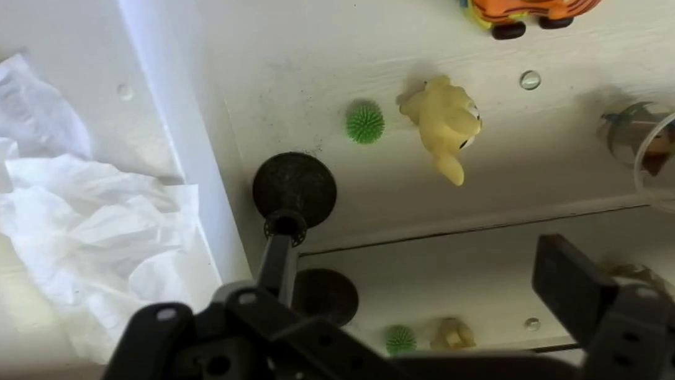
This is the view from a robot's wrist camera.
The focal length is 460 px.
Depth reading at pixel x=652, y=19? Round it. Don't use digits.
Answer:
Forty-four centimetres
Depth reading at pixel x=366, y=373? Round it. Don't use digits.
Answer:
Eight centimetres
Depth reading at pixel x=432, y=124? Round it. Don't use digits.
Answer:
Thirty-nine centimetres
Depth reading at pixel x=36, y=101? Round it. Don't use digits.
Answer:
Twenty-five centimetres
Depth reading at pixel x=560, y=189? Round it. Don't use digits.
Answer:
Fifty-one centimetres
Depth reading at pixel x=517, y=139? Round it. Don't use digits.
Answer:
Forty-nine centimetres
